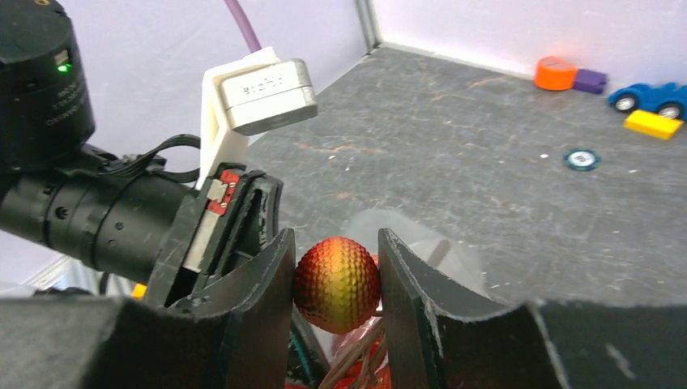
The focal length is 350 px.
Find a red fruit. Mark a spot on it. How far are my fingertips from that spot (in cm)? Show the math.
Where the fingertips would meet: at (338, 235), depth ≈ 15.0 cm
Red fruit: at (337, 289), depth ≈ 12.2 cm
Forward = object depth − fingertip depth = 12.2 − 15.0 = -2.8 cm
Right of the fingertips ≈ 0.0 cm
Down from the fingertips ≈ 1.6 cm
Straight-line distance = √(forward² + right² + down²) = √((-2.8)² + 0.0² + 1.6²) = 3.2 cm
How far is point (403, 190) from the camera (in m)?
0.51
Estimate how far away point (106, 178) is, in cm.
16.7
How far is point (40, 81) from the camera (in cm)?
12.2
